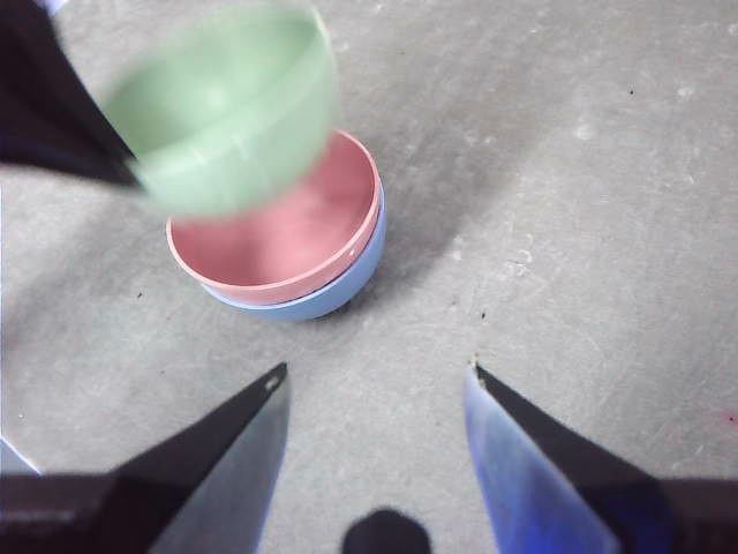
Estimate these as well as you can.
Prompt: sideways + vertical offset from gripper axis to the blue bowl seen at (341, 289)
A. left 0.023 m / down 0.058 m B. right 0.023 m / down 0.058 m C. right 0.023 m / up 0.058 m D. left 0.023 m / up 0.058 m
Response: A

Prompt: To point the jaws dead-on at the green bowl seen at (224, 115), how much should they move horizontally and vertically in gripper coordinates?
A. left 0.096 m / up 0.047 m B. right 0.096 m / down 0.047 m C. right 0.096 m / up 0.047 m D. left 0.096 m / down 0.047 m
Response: A

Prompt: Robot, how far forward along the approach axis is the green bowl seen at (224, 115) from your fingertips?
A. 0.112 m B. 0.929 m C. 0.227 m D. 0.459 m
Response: C

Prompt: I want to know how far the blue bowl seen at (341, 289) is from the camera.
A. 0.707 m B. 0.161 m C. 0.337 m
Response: C

